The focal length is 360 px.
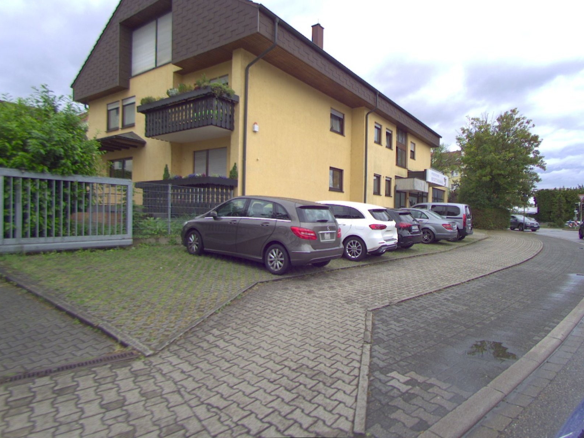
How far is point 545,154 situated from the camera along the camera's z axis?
95.2 feet

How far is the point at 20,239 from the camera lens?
25.0 feet

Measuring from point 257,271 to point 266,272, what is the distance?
0.61 feet

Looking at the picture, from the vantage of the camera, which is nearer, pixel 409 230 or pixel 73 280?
pixel 73 280

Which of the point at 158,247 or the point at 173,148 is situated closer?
the point at 158,247

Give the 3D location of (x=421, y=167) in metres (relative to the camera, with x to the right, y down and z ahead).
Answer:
(9.46, -3.61, 26.08)

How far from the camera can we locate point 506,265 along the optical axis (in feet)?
31.9

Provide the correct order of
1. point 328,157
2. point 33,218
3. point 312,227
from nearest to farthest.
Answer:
point 312,227, point 33,218, point 328,157

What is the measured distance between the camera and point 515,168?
2979 centimetres

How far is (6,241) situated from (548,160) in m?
35.2

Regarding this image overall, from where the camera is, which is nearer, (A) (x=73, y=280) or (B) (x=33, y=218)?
(A) (x=73, y=280)

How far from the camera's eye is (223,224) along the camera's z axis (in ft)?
27.8

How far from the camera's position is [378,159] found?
20.1 metres

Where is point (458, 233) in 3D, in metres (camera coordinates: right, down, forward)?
(8.04, 0.67, 17.09)

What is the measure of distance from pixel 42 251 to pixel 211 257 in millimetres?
3417

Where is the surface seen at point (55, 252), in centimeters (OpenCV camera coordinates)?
(-496, 67, 787)

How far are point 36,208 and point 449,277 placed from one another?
902cm

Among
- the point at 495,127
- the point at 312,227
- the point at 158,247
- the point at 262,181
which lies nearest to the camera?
the point at 312,227

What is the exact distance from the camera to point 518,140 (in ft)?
96.5

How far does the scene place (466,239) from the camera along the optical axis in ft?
57.8

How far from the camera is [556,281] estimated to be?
26.2ft

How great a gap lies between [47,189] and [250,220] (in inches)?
174

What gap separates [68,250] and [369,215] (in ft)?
24.1
